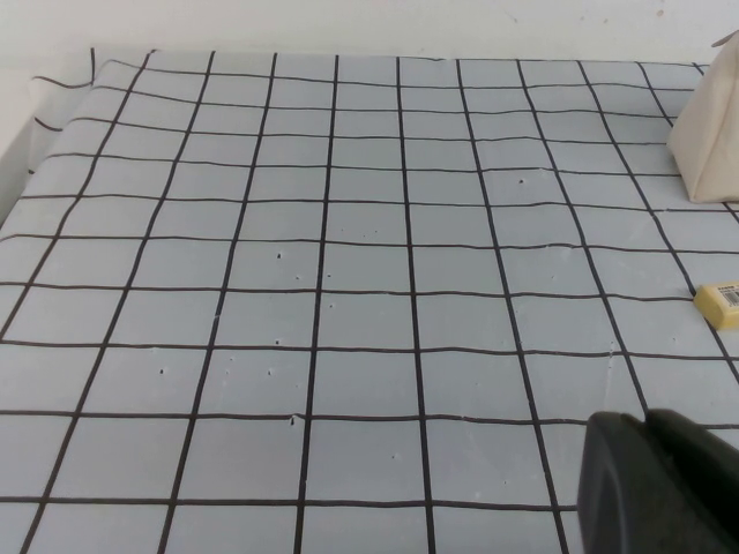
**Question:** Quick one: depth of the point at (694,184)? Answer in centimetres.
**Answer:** Looks like 50.2 centimetres.

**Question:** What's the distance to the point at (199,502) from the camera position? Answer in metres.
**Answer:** Close to 0.320 metres.

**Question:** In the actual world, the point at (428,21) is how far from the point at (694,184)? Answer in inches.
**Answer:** That's roughly 12.7 inches.

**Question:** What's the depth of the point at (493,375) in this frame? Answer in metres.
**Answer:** Close to 0.380 metres.

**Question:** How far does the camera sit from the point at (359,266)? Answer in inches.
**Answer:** The point at (359,266) sits about 17.8 inches away.

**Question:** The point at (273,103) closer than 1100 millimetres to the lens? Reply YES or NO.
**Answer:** YES

